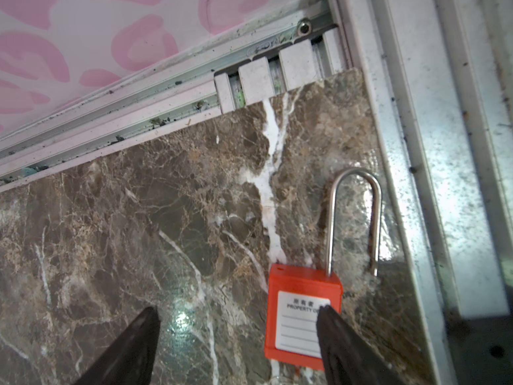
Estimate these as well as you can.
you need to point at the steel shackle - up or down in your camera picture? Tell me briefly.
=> Up.
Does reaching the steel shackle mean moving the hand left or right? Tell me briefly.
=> Right, that's it.
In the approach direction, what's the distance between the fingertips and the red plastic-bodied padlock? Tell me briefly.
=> Around 2.3 cm forward.
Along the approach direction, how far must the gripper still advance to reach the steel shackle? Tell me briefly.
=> Roughly 4.7 cm.
